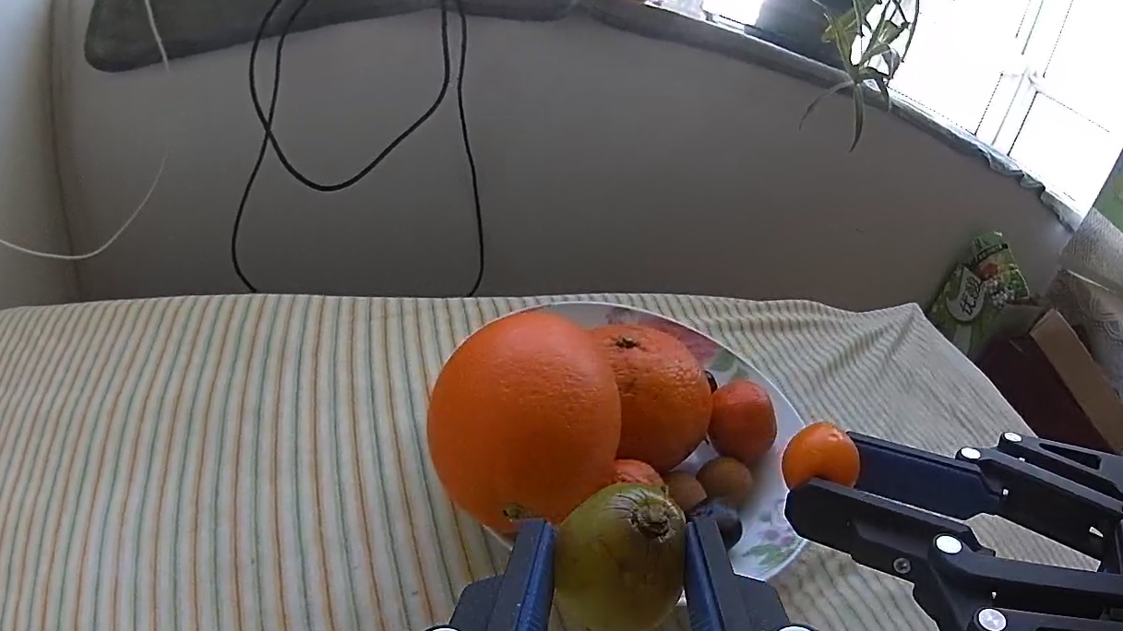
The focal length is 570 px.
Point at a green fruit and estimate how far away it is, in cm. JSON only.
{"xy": [622, 547], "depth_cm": 11.1}
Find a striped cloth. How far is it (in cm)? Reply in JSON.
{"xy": [146, 501], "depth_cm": 17.4}
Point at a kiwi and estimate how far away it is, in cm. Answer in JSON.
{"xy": [724, 476], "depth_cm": 24.7}
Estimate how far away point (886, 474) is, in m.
0.169
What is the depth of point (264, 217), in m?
0.413
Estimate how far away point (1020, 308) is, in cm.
74.5
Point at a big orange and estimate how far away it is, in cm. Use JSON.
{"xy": [525, 401], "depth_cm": 16.2}
